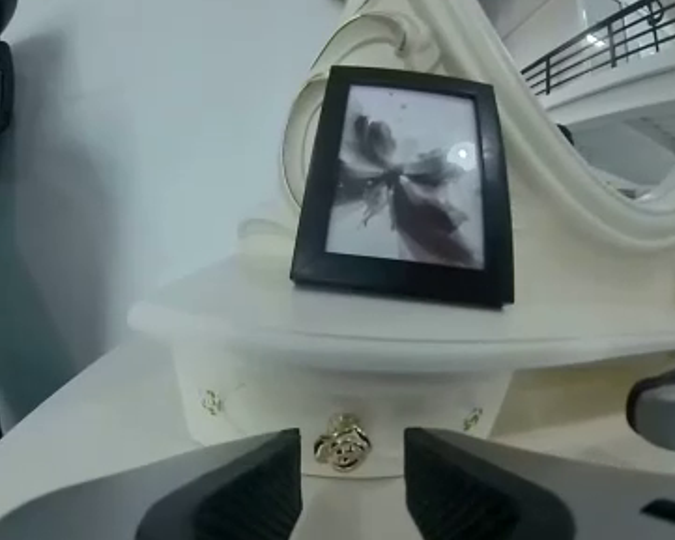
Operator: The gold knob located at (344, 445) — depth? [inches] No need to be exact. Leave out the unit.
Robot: 5
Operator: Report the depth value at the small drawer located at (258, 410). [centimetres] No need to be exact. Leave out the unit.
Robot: 13
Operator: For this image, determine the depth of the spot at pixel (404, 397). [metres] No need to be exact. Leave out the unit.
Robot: 0.12
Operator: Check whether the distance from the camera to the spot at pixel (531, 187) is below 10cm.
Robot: no
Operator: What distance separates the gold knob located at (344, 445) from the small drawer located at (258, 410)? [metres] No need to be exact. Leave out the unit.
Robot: 0.05
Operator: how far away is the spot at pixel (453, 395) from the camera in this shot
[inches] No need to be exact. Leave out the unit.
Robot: 5
